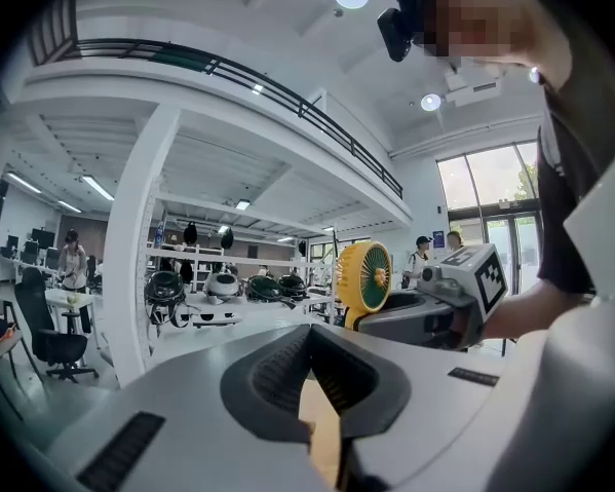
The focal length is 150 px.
If you stretched a string from the spot at pixel (444,273) straight to the fan seen at (364,278), how long would it be? Use feet. -> 0.4 ft.
If you stretched a string from the spot at pixel (390,217) straight to the spot at pixel (291,297), how long would it be? Use feet. -> 9.8 ft.
If you stretched a string from the spot at pixel (257,120) straight to the spot at pixel (221,293), how long would it be? Use feet. -> 5.6 ft.
If you stretched a string from the spot at pixel (216,239) straight to the spot at pixel (345,150), how long would it be? Use feet. -> 17.9 ft.
Which has the lower depth value, the spot at pixel (216,239) or the fan seen at (364,278)? -> The fan seen at (364,278).
